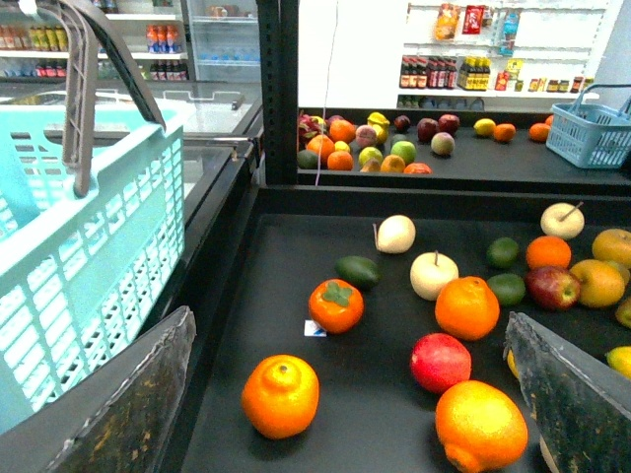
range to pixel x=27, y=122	45.0 cm
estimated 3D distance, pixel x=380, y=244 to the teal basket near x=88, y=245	62.5 cm
